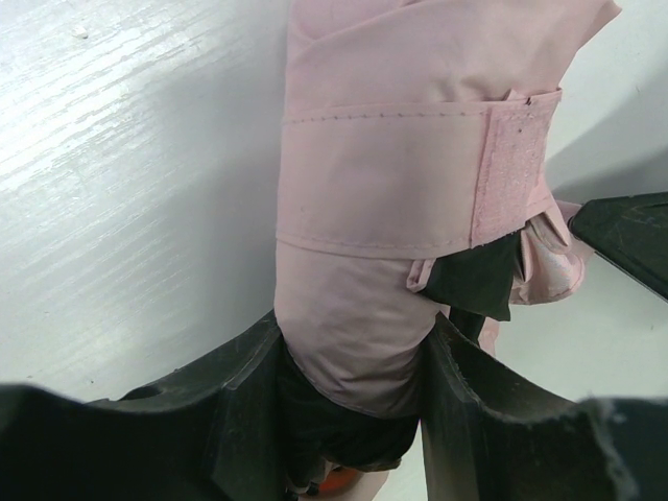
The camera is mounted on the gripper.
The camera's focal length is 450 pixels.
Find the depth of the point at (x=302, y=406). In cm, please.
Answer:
10.2 cm
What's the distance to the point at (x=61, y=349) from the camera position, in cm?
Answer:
14.0 cm
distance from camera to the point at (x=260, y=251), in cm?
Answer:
14.6 cm
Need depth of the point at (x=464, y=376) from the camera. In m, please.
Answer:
0.082 m
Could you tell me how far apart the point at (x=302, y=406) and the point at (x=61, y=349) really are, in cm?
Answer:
8.2 cm
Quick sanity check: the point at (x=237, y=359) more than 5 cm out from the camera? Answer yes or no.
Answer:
yes
